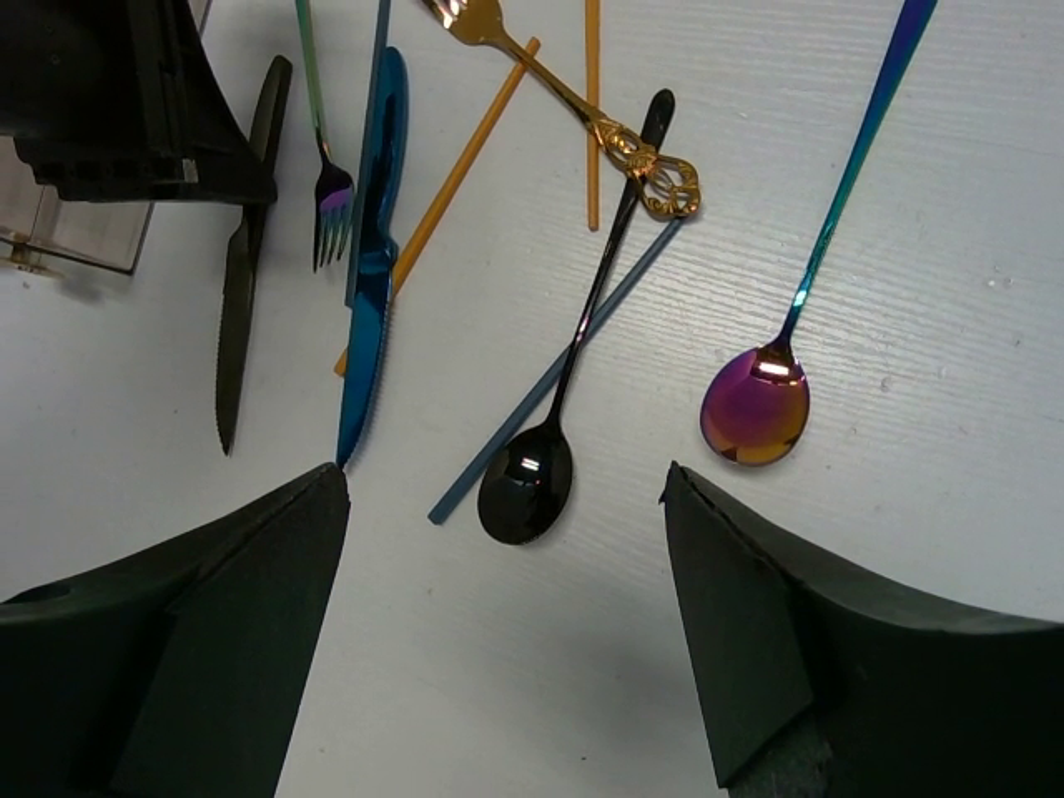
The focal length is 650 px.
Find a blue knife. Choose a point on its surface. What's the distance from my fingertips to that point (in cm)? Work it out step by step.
Where the fingertips would meet: pixel (504, 481), depth ≈ 14.9 cm
Blue knife: pixel (374, 250), depth ≈ 32.5 cm
Ahead = object depth − fingertip depth = 32.5 − 14.9 = 17.6 cm
Right of the fingertips ≈ -7.2 cm
Down from the fingertips ≈ -9.6 cm
Distance = √(ahead² + right² + down²) = √(17.6² + (-7.2)² + (-9.6)²) = 21.3 cm
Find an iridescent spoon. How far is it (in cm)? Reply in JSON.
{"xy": [755, 406], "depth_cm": 24.9}
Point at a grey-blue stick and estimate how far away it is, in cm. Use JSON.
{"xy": [541, 389], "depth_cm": 29.7}
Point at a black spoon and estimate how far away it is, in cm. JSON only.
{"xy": [526, 482], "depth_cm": 27.6}
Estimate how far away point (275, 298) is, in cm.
34.9
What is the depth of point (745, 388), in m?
0.25
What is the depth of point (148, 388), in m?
0.38
